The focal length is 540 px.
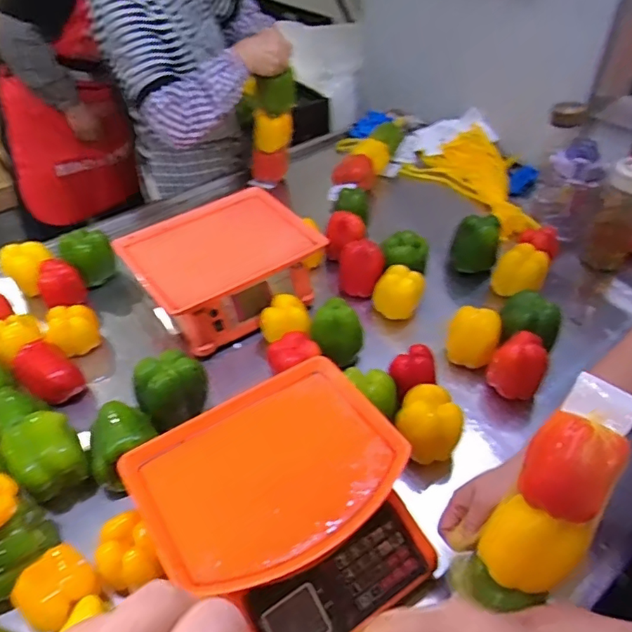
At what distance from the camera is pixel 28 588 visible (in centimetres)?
57.6

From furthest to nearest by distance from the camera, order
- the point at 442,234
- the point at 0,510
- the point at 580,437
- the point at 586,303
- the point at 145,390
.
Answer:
the point at 442,234 > the point at 586,303 > the point at 145,390 > the point at 0,510 > the point at 580,437

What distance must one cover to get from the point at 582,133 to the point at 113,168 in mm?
1488

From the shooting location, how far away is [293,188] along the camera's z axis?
1.946 m

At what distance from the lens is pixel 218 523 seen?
574 mm

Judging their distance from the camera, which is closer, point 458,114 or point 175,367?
point 175,367

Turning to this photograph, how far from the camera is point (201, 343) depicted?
90.3 centimetres

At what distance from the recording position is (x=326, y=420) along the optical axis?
26.52 inches

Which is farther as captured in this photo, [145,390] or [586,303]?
[586,303]

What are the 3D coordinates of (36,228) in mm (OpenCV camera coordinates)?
(-954, -299, 1836)

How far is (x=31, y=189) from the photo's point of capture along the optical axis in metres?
1.779

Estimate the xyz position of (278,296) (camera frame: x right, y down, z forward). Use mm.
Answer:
(-64, -33, 913)

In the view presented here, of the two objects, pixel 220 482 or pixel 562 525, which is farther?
pixel 220 482

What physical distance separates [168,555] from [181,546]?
15 millimetres

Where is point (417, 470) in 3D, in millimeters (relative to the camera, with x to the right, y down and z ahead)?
(141, 214, 747)

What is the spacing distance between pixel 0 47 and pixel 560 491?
1825 mm

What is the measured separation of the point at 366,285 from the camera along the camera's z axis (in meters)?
1.000

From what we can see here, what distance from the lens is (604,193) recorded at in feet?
3.383

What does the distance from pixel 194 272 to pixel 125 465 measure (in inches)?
15.53

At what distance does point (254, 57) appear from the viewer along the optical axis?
1.169 meters

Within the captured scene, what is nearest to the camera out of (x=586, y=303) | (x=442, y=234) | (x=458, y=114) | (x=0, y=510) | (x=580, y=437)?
(x=580, y=437)

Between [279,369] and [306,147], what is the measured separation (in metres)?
1.232

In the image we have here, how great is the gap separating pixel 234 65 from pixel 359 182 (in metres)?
0.372
